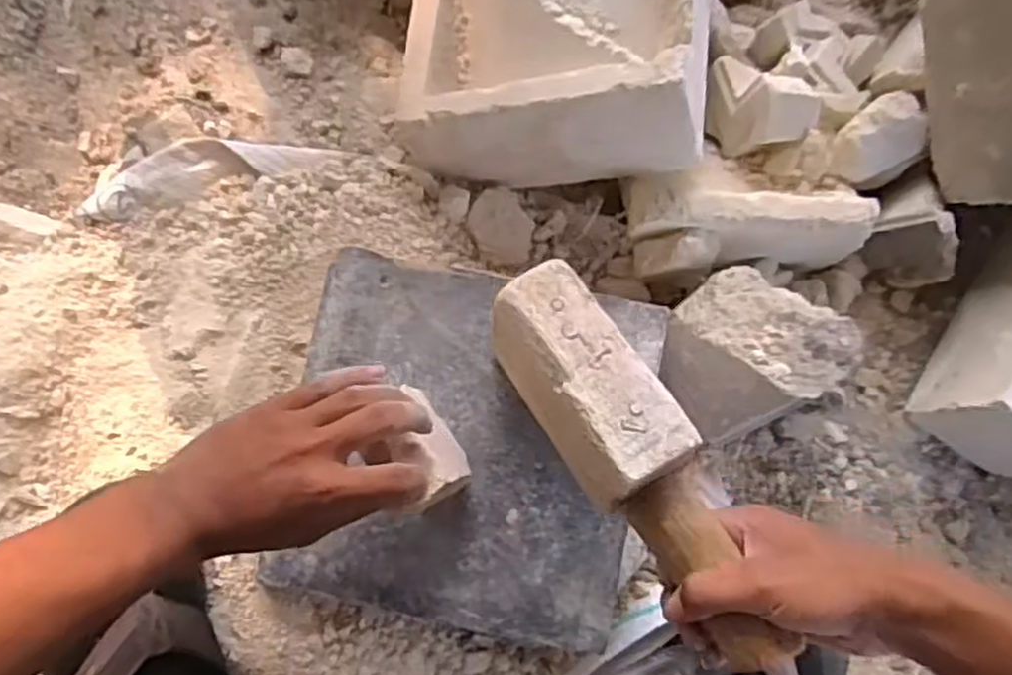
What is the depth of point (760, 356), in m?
0.528
